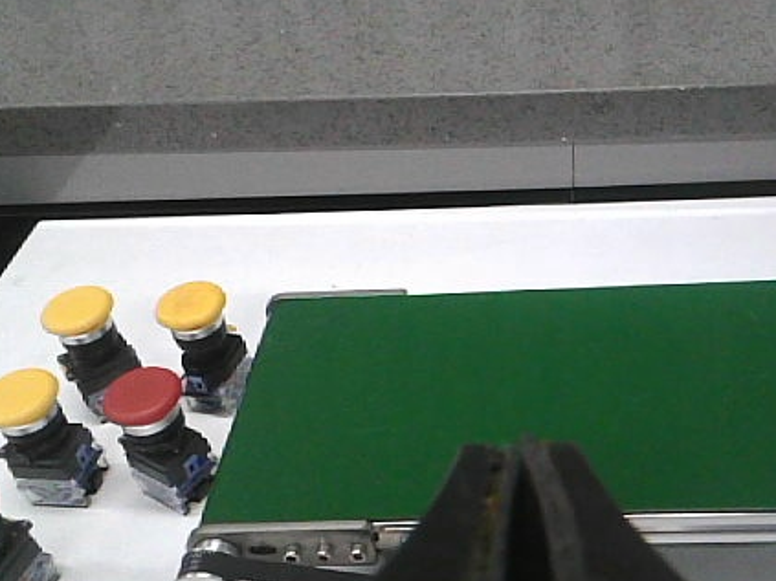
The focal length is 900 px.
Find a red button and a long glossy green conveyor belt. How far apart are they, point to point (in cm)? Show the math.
Red button: pixel (142, 396), depth ≈ 44.5 cm
Long glossy green conveyor belt: pixel (712, 396), depth ≈ 43.3 cm
Difference across the image ≈ 27.9 cm
Depth difference = 44.5 - 43.3 = 1.2 cm
Straight-line distance = sqrt(difference across the image^2 + depth difference^2) = sqrt(27.9^2 + 1.2^2) = 27.9 cm
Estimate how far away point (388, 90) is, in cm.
62.5
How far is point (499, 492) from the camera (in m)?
0.100
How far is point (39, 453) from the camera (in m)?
0.463
